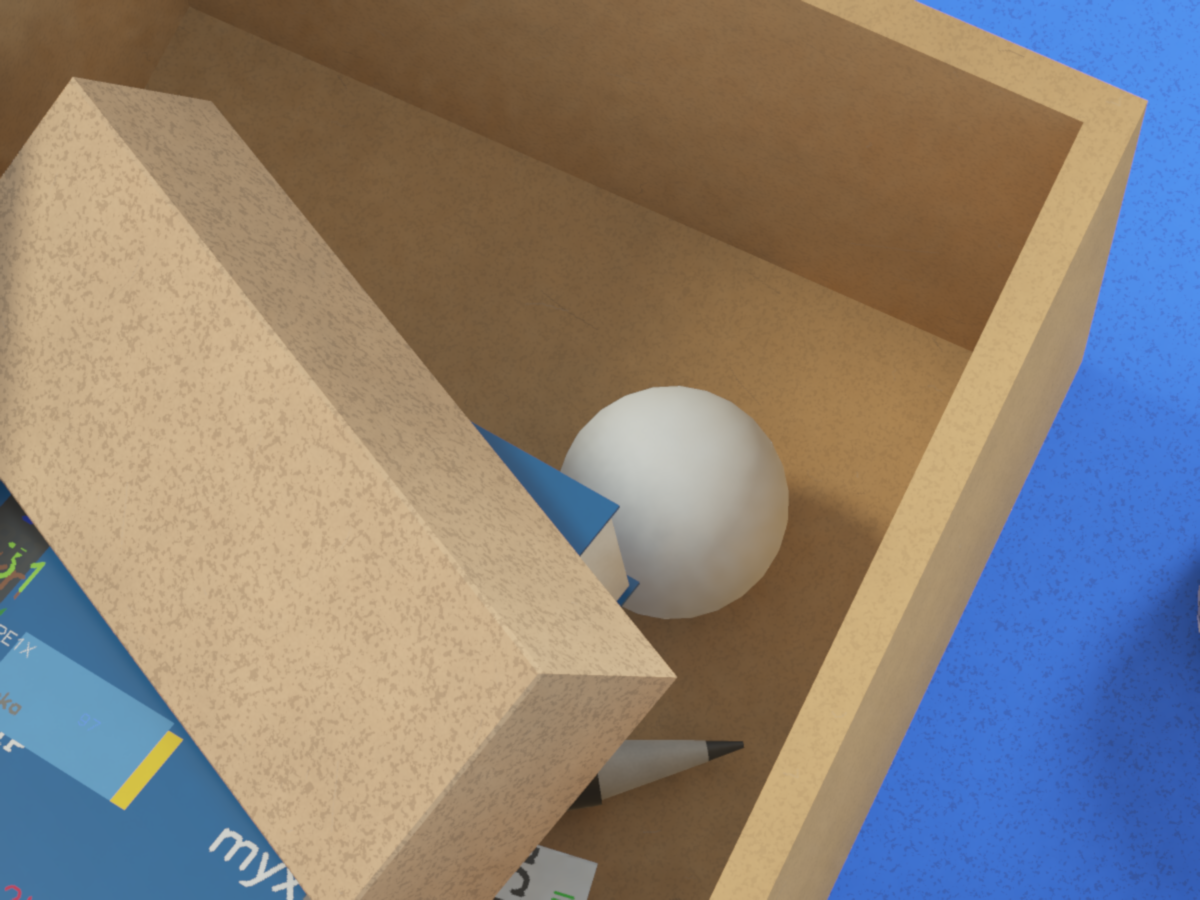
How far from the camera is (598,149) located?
1.20 m

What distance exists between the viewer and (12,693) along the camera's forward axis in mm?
1055

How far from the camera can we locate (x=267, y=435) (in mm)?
1027

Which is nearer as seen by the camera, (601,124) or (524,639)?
(524,639)

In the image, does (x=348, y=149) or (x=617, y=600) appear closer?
(x=617, y=600)

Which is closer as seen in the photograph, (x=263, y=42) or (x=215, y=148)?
(x=215, y=148)

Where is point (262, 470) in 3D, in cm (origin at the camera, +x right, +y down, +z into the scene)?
(-7.3, 0.4, 102.8)

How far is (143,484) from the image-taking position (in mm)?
1047

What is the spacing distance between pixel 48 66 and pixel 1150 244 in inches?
11.27

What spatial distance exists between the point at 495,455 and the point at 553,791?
0.256ft

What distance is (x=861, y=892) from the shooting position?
1165 millimetres

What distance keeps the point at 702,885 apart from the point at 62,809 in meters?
0.19

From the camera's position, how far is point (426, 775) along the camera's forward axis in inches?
39.24

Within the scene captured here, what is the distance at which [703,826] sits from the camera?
116.8 centimetres

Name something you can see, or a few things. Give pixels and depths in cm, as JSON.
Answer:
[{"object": "ball", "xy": [685, 496], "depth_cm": 113.4}]

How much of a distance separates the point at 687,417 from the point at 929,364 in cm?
9.0

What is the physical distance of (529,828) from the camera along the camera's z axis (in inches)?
40.57

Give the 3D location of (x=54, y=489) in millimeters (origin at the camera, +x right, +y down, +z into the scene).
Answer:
(-122, 9, 1063)
